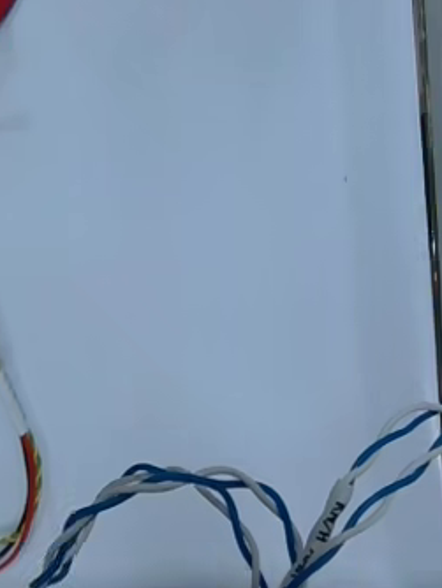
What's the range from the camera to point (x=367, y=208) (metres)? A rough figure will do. 0.23 m
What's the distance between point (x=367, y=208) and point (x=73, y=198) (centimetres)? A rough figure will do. 10 cm
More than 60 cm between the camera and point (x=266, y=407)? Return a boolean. false
